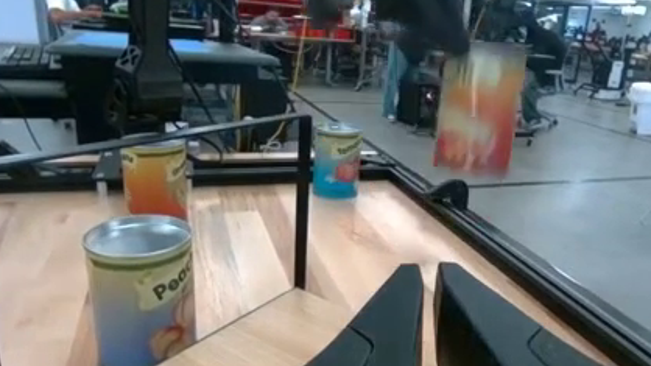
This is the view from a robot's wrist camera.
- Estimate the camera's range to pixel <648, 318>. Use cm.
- Roughly 215.1 centimetres
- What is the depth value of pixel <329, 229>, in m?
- Roughly 0.618 metres
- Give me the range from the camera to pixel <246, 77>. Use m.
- Roughly 1.262 metres
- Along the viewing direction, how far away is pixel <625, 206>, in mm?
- Roughly 3592 millimetres
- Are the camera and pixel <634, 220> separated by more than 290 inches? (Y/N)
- N
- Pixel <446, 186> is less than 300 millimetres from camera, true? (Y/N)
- N
